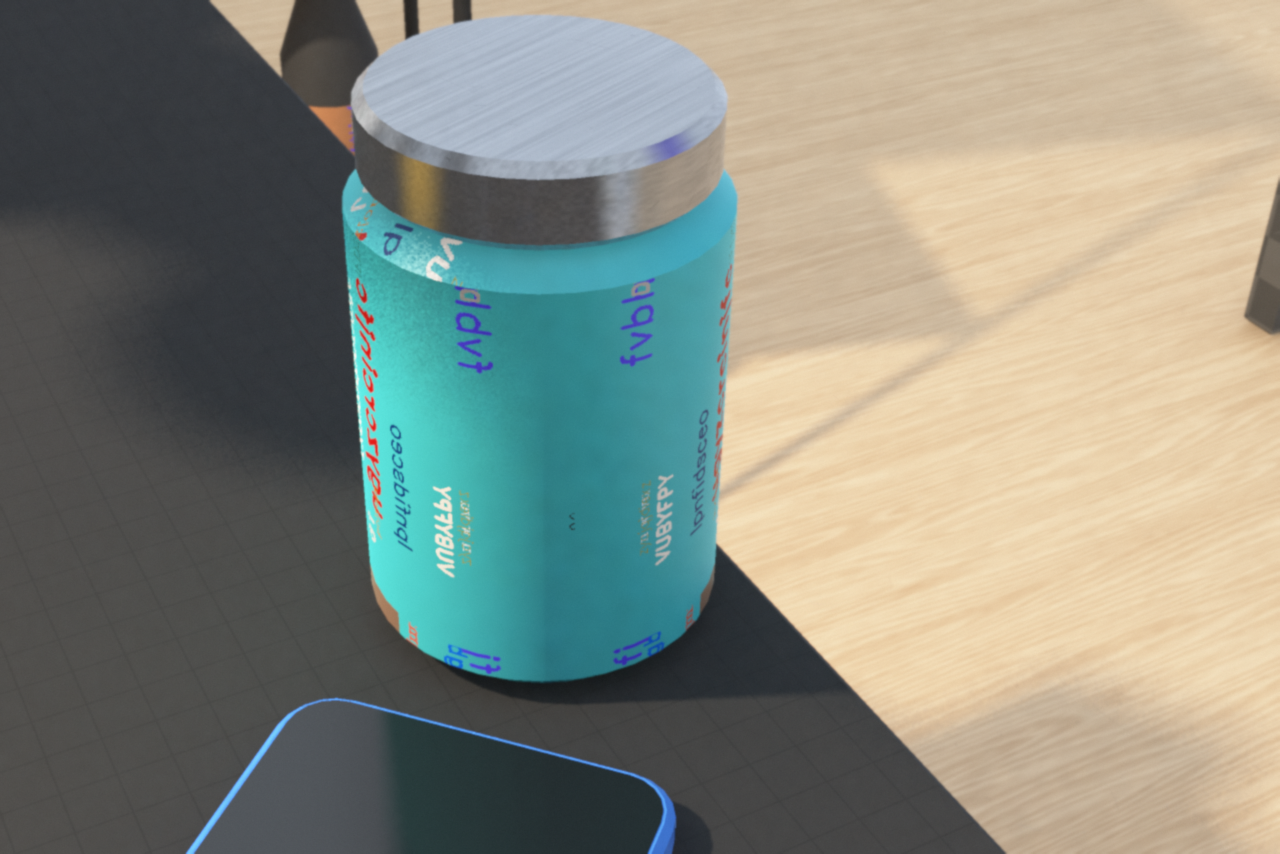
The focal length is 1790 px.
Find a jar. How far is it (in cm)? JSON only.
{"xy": [540, 339], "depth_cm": 27.6}
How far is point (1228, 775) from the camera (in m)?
1.20
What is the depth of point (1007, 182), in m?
1.91
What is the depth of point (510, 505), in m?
0.29
